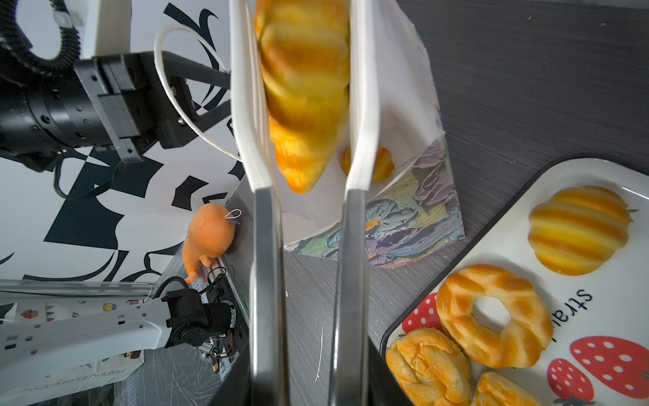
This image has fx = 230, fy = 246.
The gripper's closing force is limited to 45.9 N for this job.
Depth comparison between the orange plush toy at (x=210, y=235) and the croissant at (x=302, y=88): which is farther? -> the orange plush toy
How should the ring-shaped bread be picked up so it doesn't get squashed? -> Grip it gently by the ring.
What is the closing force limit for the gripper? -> 45.9 N
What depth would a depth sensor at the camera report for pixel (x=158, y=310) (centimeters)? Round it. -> 39 cm
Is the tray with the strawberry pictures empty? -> No, there are several bread pieces on it.
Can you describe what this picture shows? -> A gripper holds a golden bread piece over an open bag with a colorful painted pattern, next to a strawberry-print tray of other breads on a dark grey table, with robot arms and an orange object off to the left.
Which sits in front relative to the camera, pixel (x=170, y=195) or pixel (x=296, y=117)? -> pixel (x=296, y=117)
